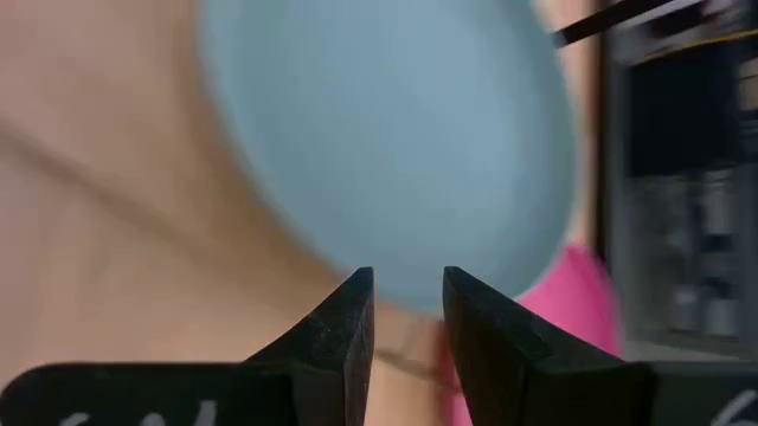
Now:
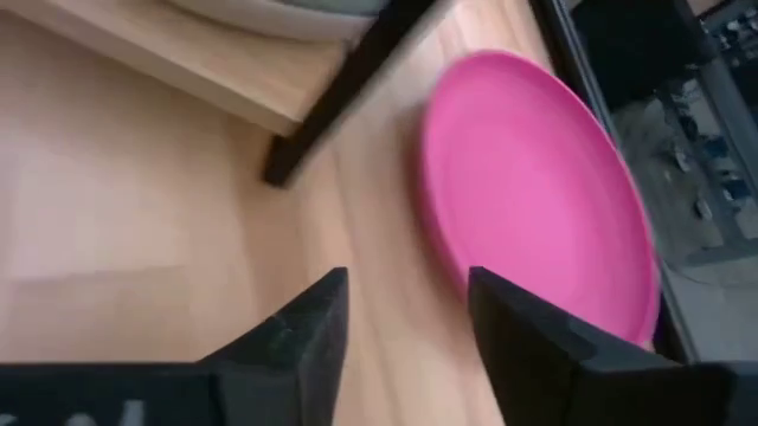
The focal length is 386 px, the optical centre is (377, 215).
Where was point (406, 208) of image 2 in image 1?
[435, 363]
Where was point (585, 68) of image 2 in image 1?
[620, 235]
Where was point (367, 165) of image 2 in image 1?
[417, 324]
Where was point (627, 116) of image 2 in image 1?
[649, 185]
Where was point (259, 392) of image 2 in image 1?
on the gripper
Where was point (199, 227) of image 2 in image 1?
hidden
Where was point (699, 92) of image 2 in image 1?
[724, 188]
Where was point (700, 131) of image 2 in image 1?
[710, 224]
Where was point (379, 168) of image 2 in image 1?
[425, 327]
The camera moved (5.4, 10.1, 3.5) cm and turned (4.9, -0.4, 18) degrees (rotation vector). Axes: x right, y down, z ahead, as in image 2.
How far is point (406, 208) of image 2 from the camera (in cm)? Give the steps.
Match in image 1: (435, 363)
Lens distortion: small
Without the rotation = (435, 363) rotated by (-4.9, 0.4, -18) degrees = (490, 375)
Parallax in y = 375 - 208 = 167 px
Pixels from centre = 375 - 215 = 160 px
Depth = (focal length × move down - pixels from centre × move ahead) / parallax = (386 × 10.1 - 160 × 3.5) / 167 = (3898.6 - 560) / 167 = 3338.6 / 167 = 20.0 cm
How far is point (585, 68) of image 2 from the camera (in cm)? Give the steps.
Match in image 1: (620, 235)
Lens distortion: small
Without the rotation = (620, 235) rotated by (-4.9, 0.4, -18) degrees = (623, 191)
Parallax in y = 191 - 68 = 123 px
Pixels from centre = 191 - 215 = -24 px
Depth = (focal length × move down - pixels from centre × move ahead) / parallax = (386 × 10.1 - (-24) × 3.5) / 123 = (3898.6 - (-84)) / 123 = 3982.6 / 123 = 32.4 cm
